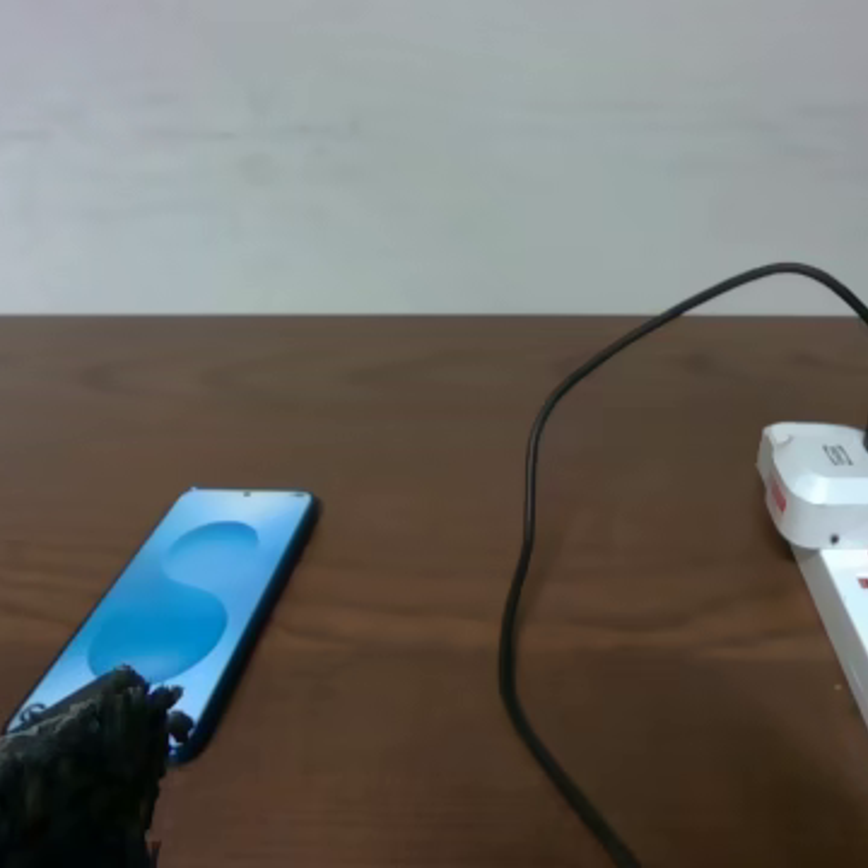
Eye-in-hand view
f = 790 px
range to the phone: 12.8 in
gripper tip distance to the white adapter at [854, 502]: 10.5 in
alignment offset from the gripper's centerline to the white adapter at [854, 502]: Right: 5.4 in / down: 3.5 in
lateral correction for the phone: Left: 5.7 in
